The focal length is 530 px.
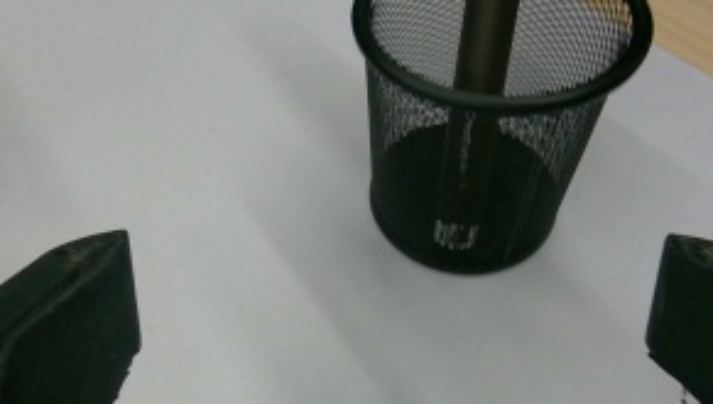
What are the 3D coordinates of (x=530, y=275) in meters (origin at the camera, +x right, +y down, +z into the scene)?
(0.071, 0.030, 0.220)

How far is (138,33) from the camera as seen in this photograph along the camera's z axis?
0.334 metres

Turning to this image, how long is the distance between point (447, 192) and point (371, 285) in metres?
0.058

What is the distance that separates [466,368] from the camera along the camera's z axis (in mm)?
198

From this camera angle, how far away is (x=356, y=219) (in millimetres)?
241

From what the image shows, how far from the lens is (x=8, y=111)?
298 mm

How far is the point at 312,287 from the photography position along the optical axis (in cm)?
22.2

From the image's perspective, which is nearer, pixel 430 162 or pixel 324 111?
pixel 430 162

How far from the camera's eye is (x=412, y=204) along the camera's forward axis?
0.665 ft

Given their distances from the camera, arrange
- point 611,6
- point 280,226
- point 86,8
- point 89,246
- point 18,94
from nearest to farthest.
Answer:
1. point 89,246
2. point 611,6
3. point 280,226
4. point 18,94
5. point 86,8

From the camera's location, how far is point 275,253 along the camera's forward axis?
0.765 ft

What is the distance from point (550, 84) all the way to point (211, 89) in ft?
0.589

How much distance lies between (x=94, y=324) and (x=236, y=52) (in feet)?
0.883

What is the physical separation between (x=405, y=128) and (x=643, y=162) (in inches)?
5.51

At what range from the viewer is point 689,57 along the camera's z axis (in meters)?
0.320

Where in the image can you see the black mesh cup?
(501, 118)

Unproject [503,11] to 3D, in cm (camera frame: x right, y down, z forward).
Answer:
(4.8, -6.3, 17.7)

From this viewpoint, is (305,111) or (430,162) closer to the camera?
(430,162)
